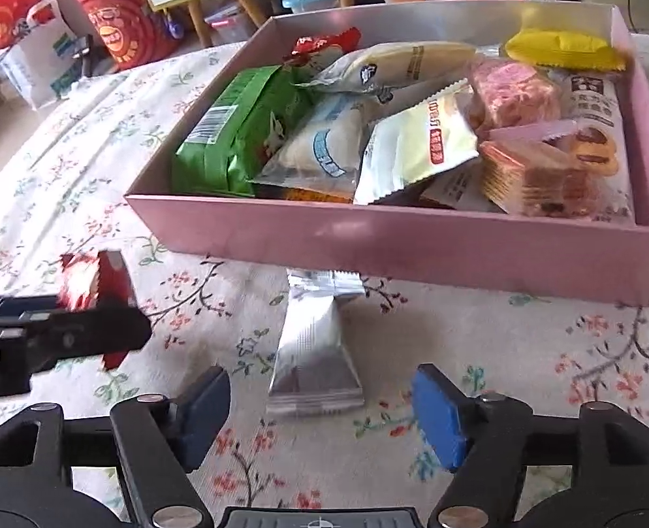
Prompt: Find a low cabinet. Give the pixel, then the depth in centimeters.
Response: This photo doesn't show any low cabinet.

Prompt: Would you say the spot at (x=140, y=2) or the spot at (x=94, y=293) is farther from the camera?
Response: The farther one is the spot at (x=140, y=2).

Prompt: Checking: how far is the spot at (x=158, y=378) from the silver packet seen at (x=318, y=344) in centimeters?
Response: ~8.2 centimetres

